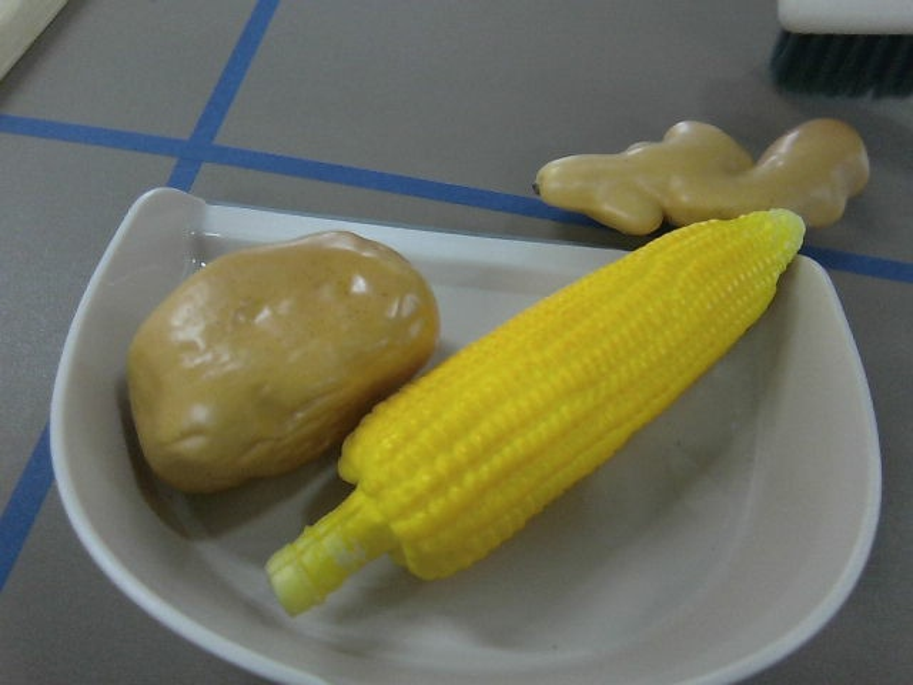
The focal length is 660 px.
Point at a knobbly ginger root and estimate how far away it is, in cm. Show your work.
Position in the image: (695, 177)
Edges: (534, 184), (867, 168)
Span in the image = sqrt((867 - 534)^2 + (184 - 168)^2) = 333 px
True span ≈ 12.9 cm
Distance = focal length * true span / span in the image = 660 * 12.9 / 333 = 25.6 cm
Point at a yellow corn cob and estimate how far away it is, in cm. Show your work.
Position in the image: (464, 455)
Edges: (484, 337), (588, 473)
Span in the image = sqrt((588 - 484)^2 + (473 - 337)^2) = 171 px
True span ≈ 4.7 cm
Distance = focal length * true span / span in the image = 660 * 4.7 / 171 = 18.1 cm
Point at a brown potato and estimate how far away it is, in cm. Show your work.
Position in the image: (274, 348)
Edges: (130, 399), (436, 311)
Span in the image = sqrt((436 - 130)^2 + (399 - 311)^2) = 318 px
True span ≈ 8.7 cm
Distance = focal length * true span / span in the image = 660 * 8.7 / 318 = 18.1 cm
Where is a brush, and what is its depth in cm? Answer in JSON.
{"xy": [845, 49], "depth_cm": 27.8}
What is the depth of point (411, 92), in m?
0.30
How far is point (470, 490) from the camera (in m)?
0.17
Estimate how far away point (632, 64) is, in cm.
31.7
